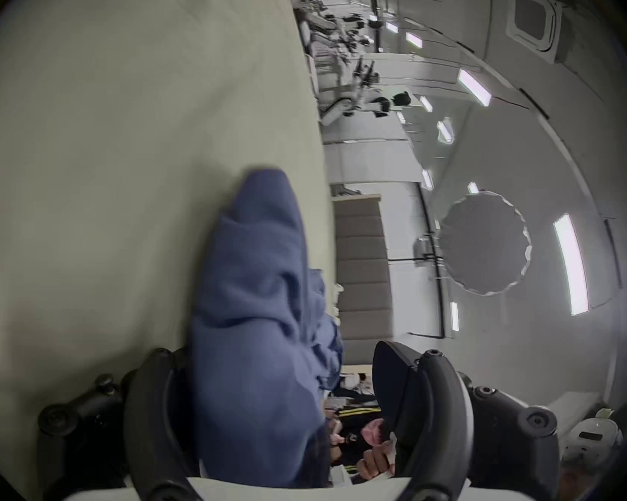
the spot at (x=386, y=83) z distance from camera (cm): 451
the spot at (x=434, y=330) z distance from camera (cm): 609
farther target (the spot at (x=301, y=70), the spot at (x=402, y=175)): spot at (x=402, y=175)
straight-line distance the spot at (x=399, y=151) to the spot at (x=386, y=83) (cm): 330
Distance (the spot at (x=402, y=175), the spot at (x=434, y=330)) (cm): 563
estimated depth of the spot at (x=368, y=171) (cm): 305
the spot at (x=404, y=171) depth (from camera) (cm): 296
distance camera to the spot at (x=399, y=151) (cm): 316
